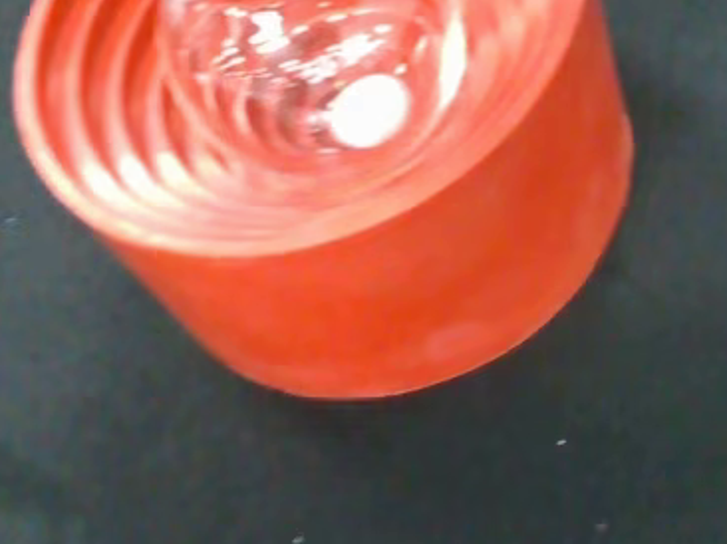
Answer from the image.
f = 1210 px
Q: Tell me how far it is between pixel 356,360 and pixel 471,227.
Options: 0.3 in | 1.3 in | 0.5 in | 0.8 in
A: 1.3 in
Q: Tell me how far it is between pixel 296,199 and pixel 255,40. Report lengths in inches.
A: 1.0 in
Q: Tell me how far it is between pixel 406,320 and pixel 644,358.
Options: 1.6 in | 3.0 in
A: 1.6 in
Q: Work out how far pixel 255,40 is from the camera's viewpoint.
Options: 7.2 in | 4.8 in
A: 7.2 in
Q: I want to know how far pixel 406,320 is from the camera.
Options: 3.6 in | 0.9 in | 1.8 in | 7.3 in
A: 7.3 in
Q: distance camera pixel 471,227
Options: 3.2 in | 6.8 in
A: 6.8 in
